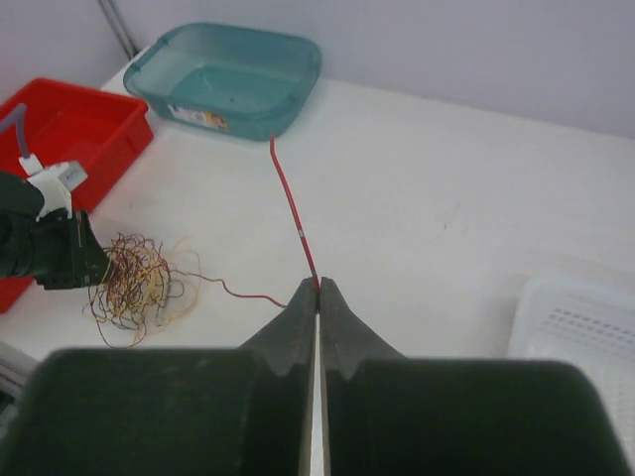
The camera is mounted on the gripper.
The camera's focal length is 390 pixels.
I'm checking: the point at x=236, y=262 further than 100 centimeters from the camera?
No.
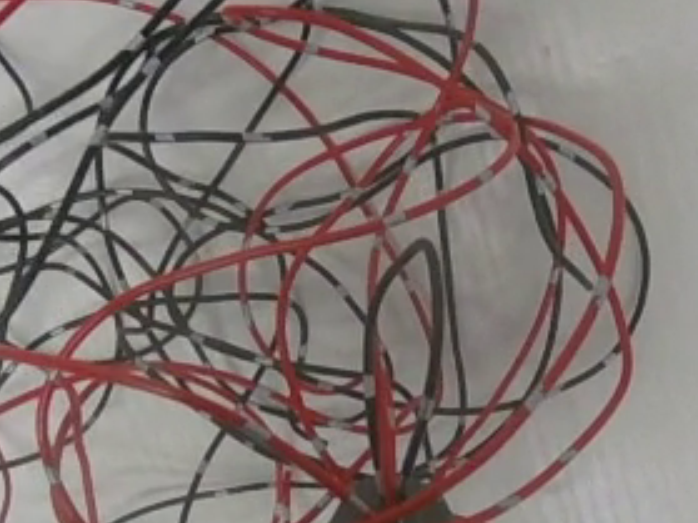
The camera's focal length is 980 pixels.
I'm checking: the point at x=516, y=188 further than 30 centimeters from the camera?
No.
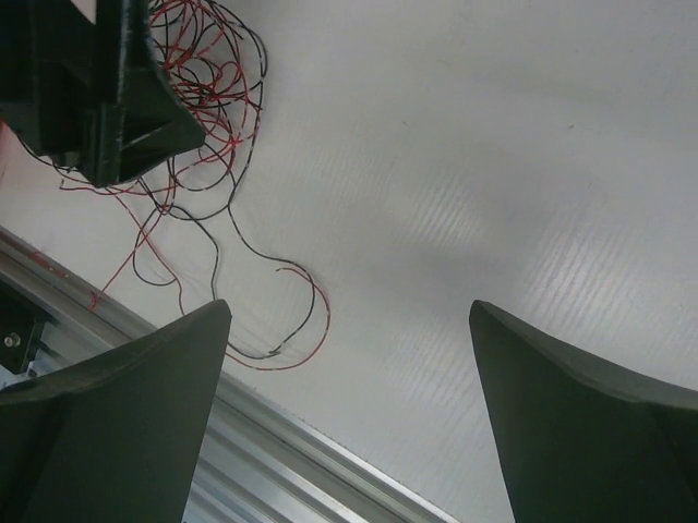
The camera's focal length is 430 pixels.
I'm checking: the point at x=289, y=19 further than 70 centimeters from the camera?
No.
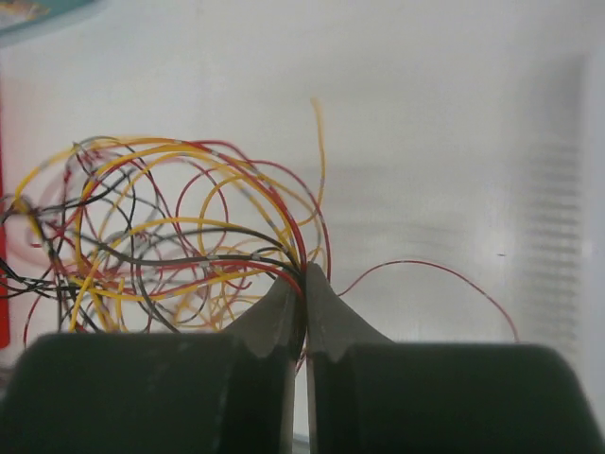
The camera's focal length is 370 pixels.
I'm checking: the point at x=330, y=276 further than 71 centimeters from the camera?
No.
